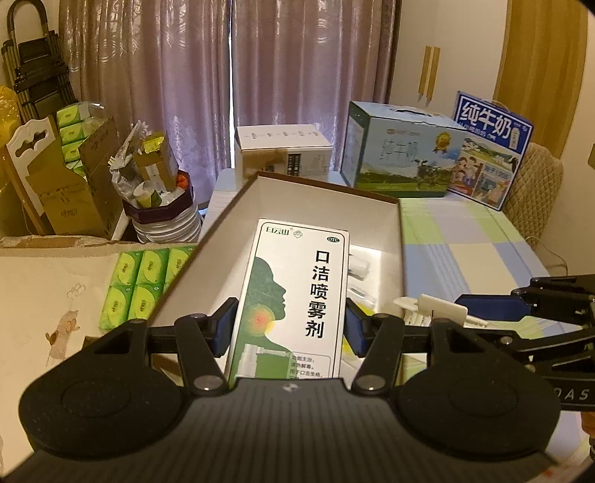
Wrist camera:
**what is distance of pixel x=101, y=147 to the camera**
83.5 cm

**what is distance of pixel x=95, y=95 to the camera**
112.6 cm

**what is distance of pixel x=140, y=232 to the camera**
97.5 cm

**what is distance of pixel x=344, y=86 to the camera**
125.0 cm

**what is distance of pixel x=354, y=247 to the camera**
48.5 cm

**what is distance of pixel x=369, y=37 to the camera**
104.8 cm

